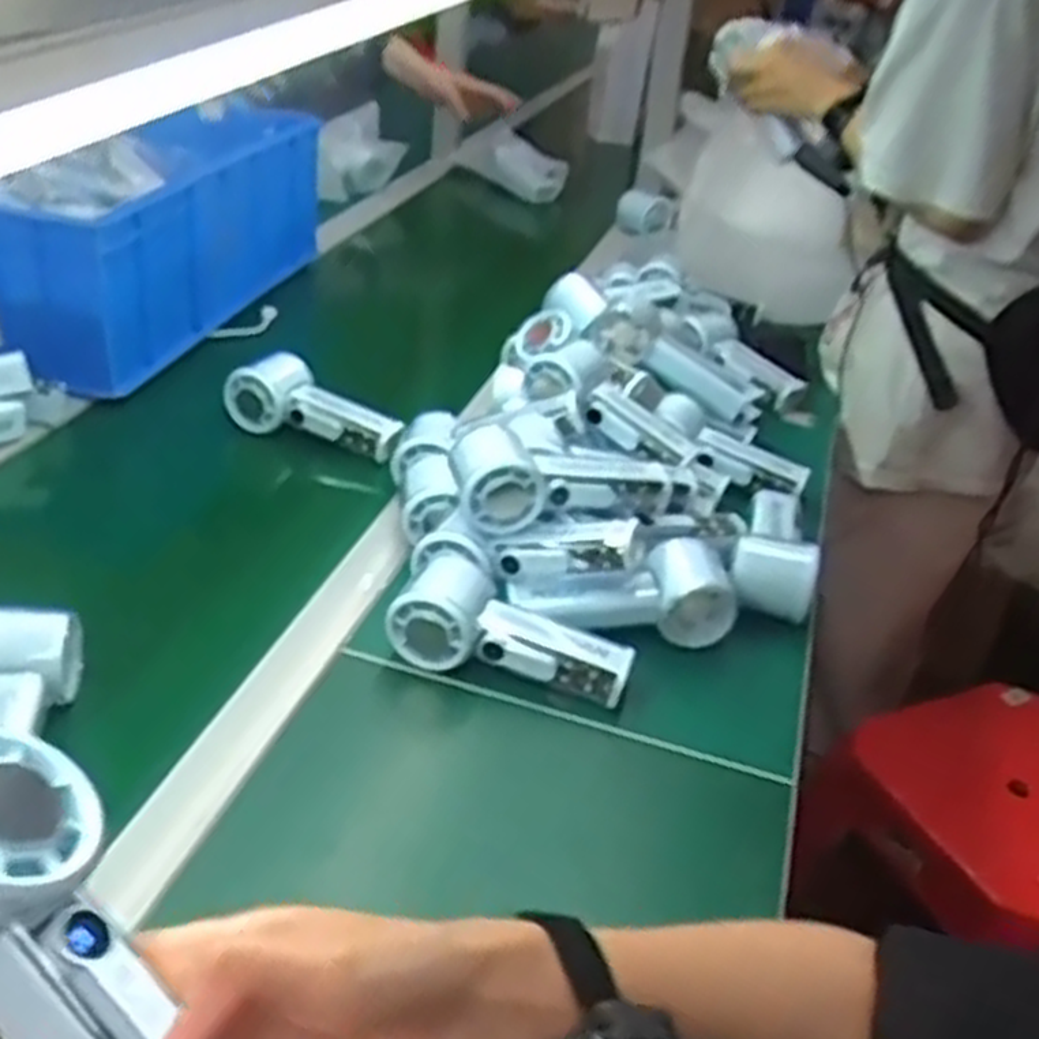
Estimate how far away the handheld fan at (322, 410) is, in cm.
91.0
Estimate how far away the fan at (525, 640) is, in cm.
67.8
